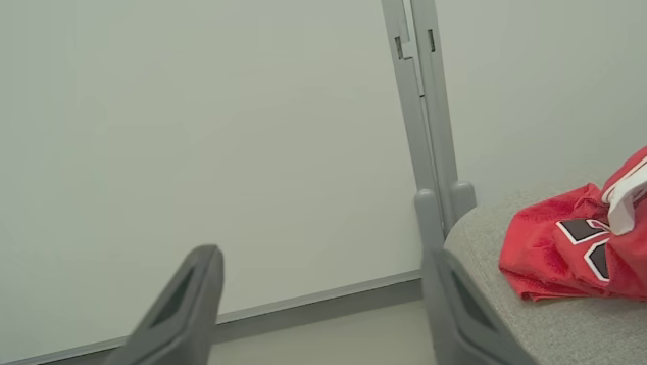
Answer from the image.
point (180, 303) or point (184, 144) nearer camera = point (180, 303)
3D distance between point (184, 144) and point (532, 40) (cm) = 59.0
depth of point (61, 185) (cm) = 87.2
camera-nearest of point (532, 40) and point (529, 207) = point (529, 207)
point (169, 175) distance from lens (cm) = 87.4
viewer distance to point (364, 215) (cm) = 91.1
